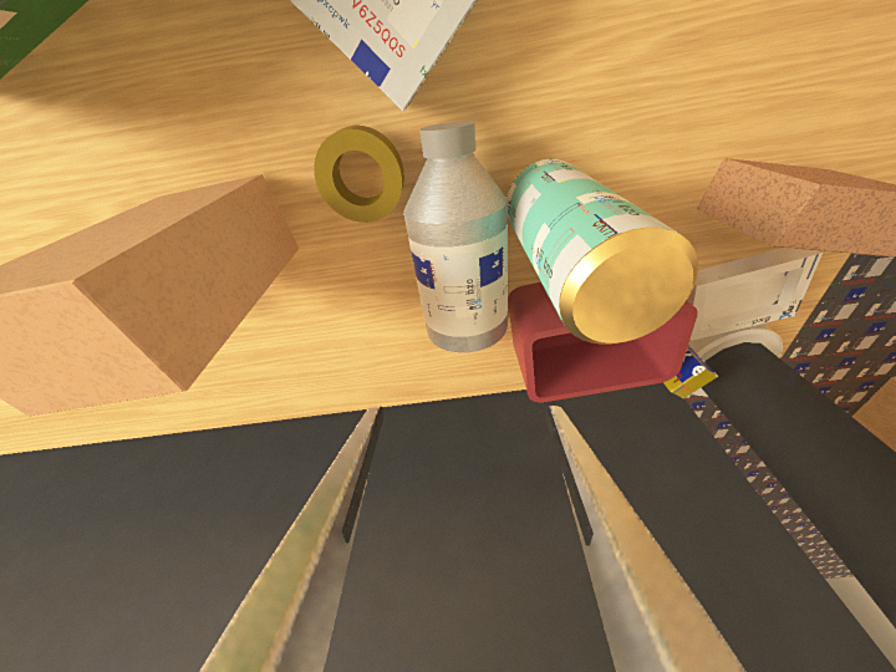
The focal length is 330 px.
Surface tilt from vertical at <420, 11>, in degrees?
90
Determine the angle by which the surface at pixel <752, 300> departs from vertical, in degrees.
90
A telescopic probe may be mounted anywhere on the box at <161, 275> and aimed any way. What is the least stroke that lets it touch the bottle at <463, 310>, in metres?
0.088
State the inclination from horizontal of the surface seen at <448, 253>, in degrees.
13
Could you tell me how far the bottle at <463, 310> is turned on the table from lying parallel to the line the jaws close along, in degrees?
86
